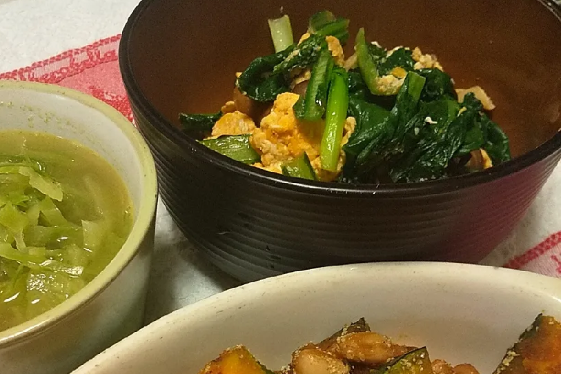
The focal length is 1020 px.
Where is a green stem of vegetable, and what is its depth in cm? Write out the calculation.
Position in the image: (334, 119)
Opposite edges: (329, 170), (341, 69)
Apparent size = sqrt((341 - 329)^2 + (170 - 69)^2) = 102 px
Physical size ≈ 3.1 cm
Depth = focal length * physical size / apparent size = 1020 * 3.1 / 102 = 31.0 cm
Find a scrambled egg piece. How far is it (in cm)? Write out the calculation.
Position in the image: (293, 138)
Opposite edges: (255, 129), (343, 152)
Apparent size = sqrt((343 - 255)^2 + (152 - 129)^2) = 91 px
Physical size ≈ 2.8 cm
Depth = focal length * physical size / apparent size = 1020 * 2.8 / 91 = 31.4 cm
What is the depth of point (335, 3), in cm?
35.1
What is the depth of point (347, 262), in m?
0.276
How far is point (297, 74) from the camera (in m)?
0.325
